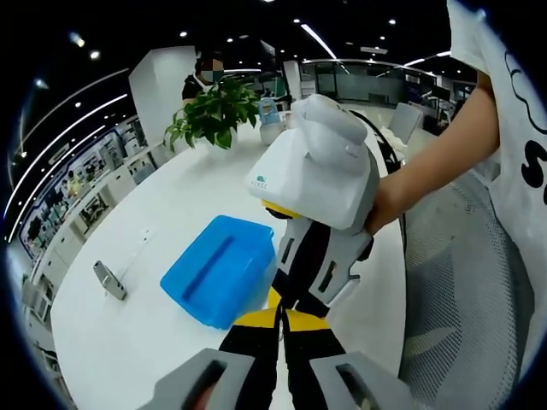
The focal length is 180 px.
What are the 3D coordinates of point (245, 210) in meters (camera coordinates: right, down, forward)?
(-0.084, -0.023, 0.398)

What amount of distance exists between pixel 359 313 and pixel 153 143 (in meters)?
3.476

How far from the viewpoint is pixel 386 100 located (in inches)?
151.60

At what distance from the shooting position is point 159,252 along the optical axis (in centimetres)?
33.9

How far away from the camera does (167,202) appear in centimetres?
50.2

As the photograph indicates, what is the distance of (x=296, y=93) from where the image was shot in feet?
15.950

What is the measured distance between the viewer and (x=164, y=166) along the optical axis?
850 millimetres

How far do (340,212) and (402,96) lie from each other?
6.105 meters

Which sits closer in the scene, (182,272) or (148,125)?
(182,272)

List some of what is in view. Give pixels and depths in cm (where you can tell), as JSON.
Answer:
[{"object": "small dark logo", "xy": [259, 181], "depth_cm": 10.3}, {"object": "white shirt", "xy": [513, 128]}, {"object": "leafy green plant", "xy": [214, 109], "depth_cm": 46.6}]

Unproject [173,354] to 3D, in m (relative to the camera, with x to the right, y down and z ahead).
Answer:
(-0.165, 0.201, 0.175)

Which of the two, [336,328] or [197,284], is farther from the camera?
[197,284]

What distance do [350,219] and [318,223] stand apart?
2.03 inches

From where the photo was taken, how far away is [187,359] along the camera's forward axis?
17.2cm

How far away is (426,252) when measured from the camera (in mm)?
229

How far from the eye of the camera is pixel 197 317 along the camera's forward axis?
17.5 centimetres

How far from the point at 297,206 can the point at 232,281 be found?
0.721 feet

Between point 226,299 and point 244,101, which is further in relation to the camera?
point 244,101
